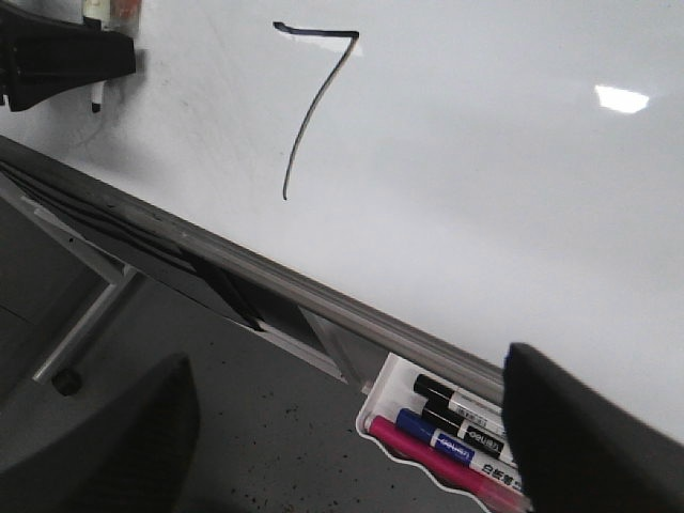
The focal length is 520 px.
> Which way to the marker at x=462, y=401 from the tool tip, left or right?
right
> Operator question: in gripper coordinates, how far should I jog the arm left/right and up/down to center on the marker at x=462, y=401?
94 millimetres to the right, 188 millimetres down
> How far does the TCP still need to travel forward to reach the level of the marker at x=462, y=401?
243 millimetres
